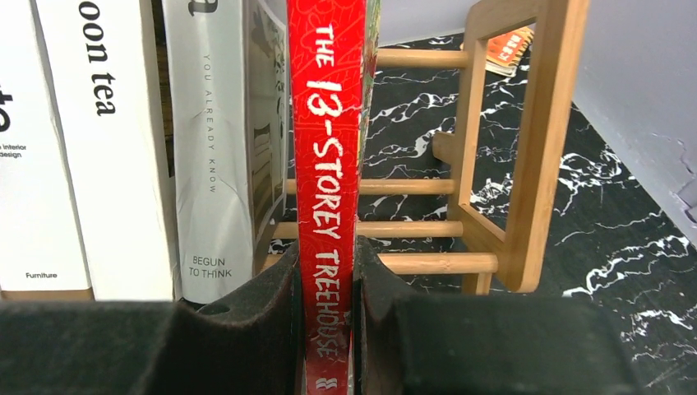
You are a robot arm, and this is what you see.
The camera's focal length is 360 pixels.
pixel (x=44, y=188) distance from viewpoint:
6.5 in
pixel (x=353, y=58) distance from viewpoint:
2.9 in
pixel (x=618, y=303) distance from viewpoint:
13.5 in
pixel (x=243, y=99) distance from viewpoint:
6.5 in
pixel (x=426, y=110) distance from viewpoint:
17.7 in
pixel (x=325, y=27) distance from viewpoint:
2.8 in
